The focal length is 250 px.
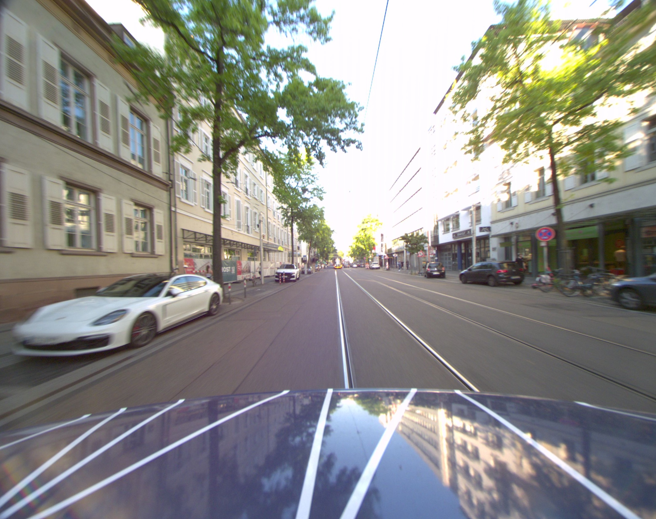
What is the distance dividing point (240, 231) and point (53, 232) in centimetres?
1620

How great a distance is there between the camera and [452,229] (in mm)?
28747

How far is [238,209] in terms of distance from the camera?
23832 millimetres

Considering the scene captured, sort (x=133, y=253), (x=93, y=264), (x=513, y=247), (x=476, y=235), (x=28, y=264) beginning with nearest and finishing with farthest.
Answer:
(x=28, y=264) < (x=93, y=264) < (x=133, y=253) < (x=513, y=247) < (x=476, y=235)

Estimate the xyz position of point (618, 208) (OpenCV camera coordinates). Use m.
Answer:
(13.93, -2.43, 11.73)

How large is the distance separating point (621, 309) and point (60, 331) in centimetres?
1390

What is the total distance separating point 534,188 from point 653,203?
6.86 metres

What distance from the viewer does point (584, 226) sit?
13647mm

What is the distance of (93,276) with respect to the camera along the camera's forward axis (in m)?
9.60

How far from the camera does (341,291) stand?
1461cm

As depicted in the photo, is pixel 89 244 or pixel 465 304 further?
pixel 89 244

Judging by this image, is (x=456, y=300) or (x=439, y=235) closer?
(x=456, y=300)

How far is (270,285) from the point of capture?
1987 cm

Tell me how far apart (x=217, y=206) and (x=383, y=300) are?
827 centimetres

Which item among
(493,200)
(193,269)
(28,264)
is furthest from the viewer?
(493,200)

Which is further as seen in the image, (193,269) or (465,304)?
(193,269)

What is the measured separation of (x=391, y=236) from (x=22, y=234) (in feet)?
188

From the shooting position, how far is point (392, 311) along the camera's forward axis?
26.9 ft

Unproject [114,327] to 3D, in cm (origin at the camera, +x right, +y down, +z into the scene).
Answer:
(-400, 128, 467)

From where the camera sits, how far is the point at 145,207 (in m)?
12.4

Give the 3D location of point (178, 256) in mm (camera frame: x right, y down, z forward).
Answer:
(-8796, -174, 14768)

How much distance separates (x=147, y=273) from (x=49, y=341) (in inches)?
361

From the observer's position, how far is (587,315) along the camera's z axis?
23.3 ft
